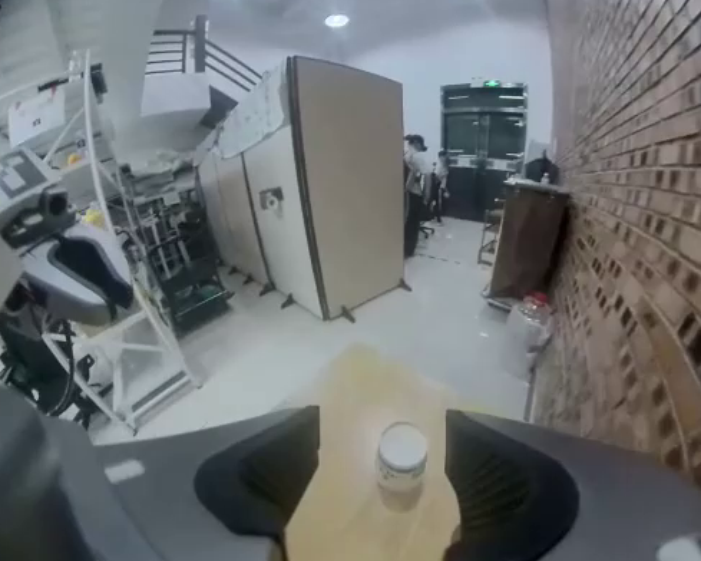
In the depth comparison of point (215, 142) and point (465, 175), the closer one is point (215, 142).
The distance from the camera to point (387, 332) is 1.6 m.
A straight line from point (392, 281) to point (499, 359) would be 1.2 m long.
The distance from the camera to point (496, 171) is 3.8 m.
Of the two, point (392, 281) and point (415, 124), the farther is point (415, 124).
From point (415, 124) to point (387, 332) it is 4.9 m.
